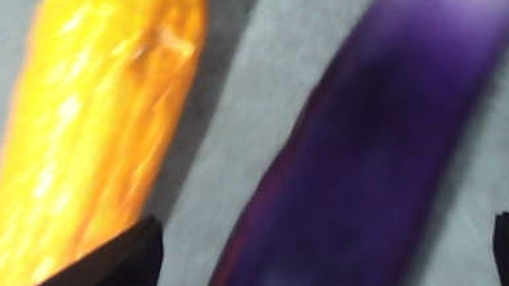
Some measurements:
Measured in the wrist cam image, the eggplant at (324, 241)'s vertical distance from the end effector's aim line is 18 millimeters down.
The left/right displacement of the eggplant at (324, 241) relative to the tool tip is 2 millimeters left.
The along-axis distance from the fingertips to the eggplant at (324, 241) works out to 22 millimeters.
